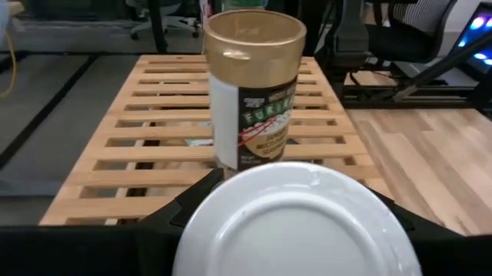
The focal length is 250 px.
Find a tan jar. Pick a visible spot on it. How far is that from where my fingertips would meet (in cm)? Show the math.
Where the fingertips would meet: at (271, 183), depth ≈ 11.0 cm
Tan jar: at (252, 84), depth ≈ 13.6 cm
Ahead = object depth − fingertip depth = 13.6 − 11.0 = 2.6 cm
Right of the fingertips ≈ -0.8 cm
Down from the fingertips ≈ -4.9 cm
Straight-line distance = √(ahead² + right² + down²) = √(2.6² + (-0.8)² + (-4.9)²) = 5.6 cm
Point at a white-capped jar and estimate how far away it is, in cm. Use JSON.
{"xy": [296, 222], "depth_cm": 5.9}
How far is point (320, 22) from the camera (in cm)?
85.1
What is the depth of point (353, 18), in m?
0.453
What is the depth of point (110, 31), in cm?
265.1
